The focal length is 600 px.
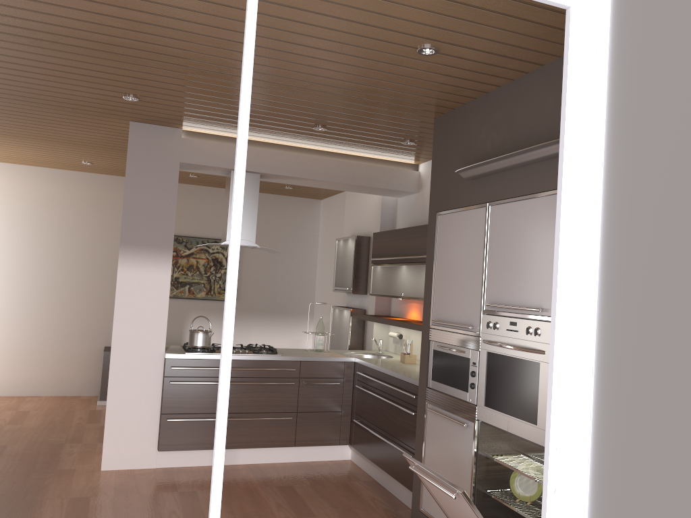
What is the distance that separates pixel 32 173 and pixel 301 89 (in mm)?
4842

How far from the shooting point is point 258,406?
4912 mm

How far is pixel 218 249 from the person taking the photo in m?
7.80

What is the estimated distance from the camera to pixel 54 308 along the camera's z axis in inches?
280

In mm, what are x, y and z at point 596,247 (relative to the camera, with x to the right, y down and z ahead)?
(800, -38, 1909)

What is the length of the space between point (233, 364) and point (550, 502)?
11.0 feet

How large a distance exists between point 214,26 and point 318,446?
3.61 m

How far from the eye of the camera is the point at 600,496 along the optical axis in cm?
189

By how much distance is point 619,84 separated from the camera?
1952 mm

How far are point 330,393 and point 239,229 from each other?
3.78m

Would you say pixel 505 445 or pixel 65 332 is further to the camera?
pixel 65 332

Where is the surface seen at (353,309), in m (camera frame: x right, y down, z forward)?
(0.09, 0.51, 6.08)

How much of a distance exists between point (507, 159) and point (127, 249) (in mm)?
3005

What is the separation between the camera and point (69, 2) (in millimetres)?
2664

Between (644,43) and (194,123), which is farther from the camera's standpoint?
(194,123)

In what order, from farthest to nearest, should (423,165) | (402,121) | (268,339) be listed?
(268,339) → (423,165) → (402,121)

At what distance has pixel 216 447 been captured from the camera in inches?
59.3

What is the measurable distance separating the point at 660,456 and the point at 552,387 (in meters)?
0.46

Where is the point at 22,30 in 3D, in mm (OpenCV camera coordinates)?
(-1630, -1153, 3021)

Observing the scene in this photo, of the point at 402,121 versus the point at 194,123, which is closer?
the point at 402,121

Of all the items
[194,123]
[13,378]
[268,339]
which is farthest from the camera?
[268,339]

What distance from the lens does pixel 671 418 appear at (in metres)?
2.00

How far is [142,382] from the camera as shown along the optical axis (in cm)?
467
